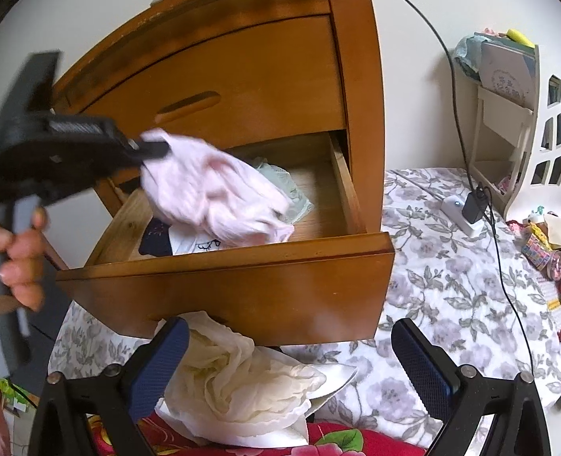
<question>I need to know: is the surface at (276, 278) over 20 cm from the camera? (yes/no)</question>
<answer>no</answer>
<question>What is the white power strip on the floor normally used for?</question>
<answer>Powering several electrical devices</answer>
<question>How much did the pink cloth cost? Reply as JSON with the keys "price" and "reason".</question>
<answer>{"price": null, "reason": "The cost of the pink cloth can't be told from a photo."}</answer>
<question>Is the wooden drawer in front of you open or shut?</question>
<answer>The wooden drawer is open.</answer>
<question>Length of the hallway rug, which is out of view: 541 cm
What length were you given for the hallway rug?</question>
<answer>541 cm</answer>
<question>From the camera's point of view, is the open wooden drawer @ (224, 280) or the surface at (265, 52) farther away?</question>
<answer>surface at (265, 52)</answer>
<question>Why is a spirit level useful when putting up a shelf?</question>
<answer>Its bubble shows whether the shelf is horizontal.</answer>
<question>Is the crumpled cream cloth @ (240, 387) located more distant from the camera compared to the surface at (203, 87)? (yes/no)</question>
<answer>no</answer>
